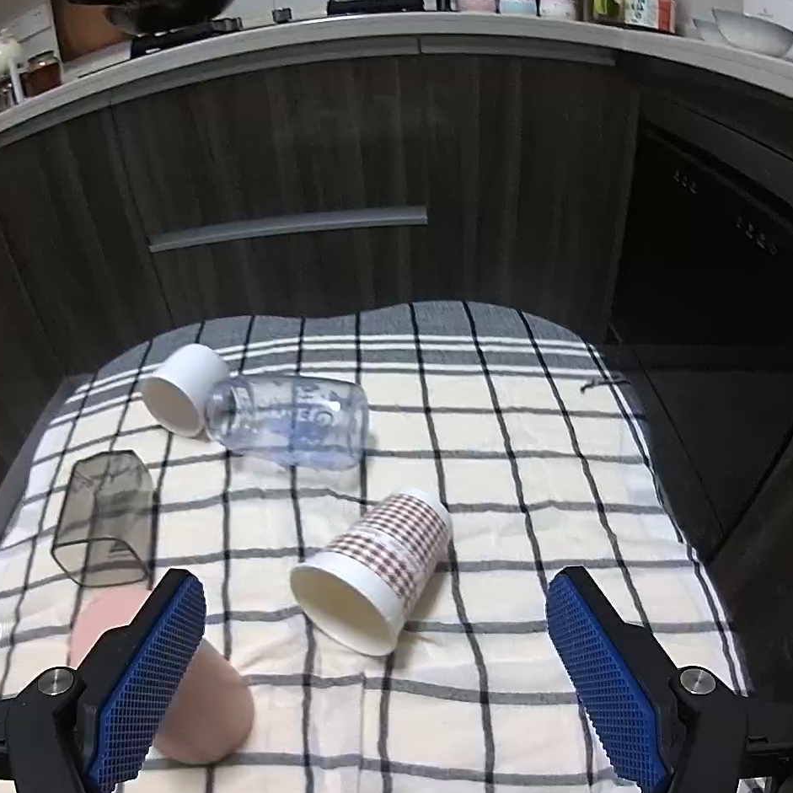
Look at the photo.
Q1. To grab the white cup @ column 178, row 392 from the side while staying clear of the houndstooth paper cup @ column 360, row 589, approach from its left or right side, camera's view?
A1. Left

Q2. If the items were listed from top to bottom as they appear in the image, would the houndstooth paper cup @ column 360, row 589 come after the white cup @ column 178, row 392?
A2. Yes

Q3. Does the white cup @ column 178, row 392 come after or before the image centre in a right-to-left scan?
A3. After

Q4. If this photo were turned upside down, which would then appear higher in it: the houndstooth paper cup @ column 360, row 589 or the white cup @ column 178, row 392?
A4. The houndstooth paper cup

